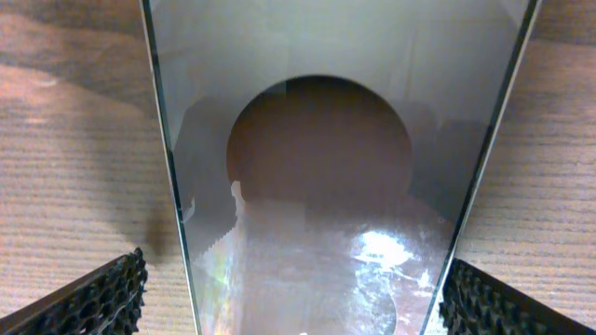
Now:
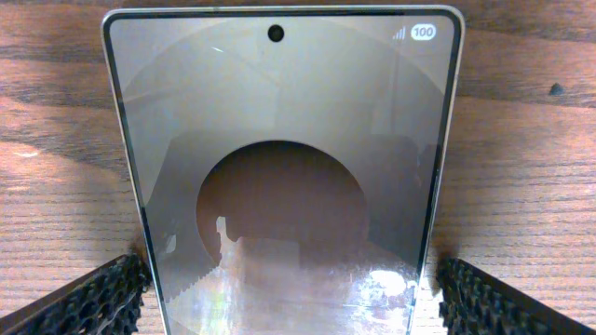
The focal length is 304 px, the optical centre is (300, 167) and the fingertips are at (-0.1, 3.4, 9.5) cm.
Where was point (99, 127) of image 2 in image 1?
[122, 55]
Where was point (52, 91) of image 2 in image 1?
[72, 11]
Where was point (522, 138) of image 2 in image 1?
[589, 91]
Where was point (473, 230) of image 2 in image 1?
[515, 191]
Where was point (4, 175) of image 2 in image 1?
[20, 105]
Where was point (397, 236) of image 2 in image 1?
[443, 191]
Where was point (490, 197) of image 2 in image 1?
[540, 157]
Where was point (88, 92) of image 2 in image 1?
[111, 14]
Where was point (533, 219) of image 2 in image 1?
[582, 182]
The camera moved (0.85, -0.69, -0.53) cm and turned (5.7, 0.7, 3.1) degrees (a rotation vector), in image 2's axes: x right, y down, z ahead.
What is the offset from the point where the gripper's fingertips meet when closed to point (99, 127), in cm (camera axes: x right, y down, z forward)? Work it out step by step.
Match in image 1: (122, 55)
Lens distortion: small
Without the rotation = (122, 55) rotated by (-5.7, -0.7, -3.1) degrees = (117, 97)
Disparity in y = 97 - 127 = -30 px
Pixels from centre = 97 - 167 = -70 px
Depth = (focal length * move down - pixels from centre * move ahead) / disparity = (304 * (-0.69) - (-70) * (-0.53)) / (-30) = (-209.76 - 37.1) / (-30) = -246.86 / (-30) = 8.2 cm
Right of the camera = (x - centre x) * depth / focal length = (99 - 300) * 8.2 / 304 = -5.4 cm
Down from the camera = (y - centre y) * depth / focal length = (127 - 167) * 8.2 / 304 = -1.1 cm
From the fingertips = (right, down, depth) - fingertips = (-5.4, -1.1, 8.2) - (-0.1, 3.4, 9.5) = (-5.3, -4.5, -1.3) cm
Between the fingers? no
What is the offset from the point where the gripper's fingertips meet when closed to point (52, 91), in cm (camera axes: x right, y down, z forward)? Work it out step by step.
Match in image 1: (72, 11)
Lens distortion: small
Without the rotation = (72, 11) rotated by (-5.7, -0.7, -3.1) degrees = (69, 58)
Disparity in y = 58 - 91 = -33 px
Pixels from centre = 58 - 167 = -109 px
Depth = (focal length * move down - pixels from centre * move ahead) / disparity = (304 * (-0.69) - (-109) * (-0.53)) / (-33) = (-209.76 - 57.77) / (-33) = -267.53 / (-33) = 8.1 cm
Right of the camera = (x - centre x) * depth / focal length = (52 - 300) * 8.1 / 304 = -6.6 cm
Down from the camera = (y - centre y) * depth / focal length = (91 - 167) * 8.1 / 304 = -2.0 cm
From the fingertips = (right, down, depth) - fingertips = (-6.6, -2.0, 8.1) - (-0.1, 3.4, 9.5) = (-6.5, -5.4, -1.4) cm
Between the fingers? no
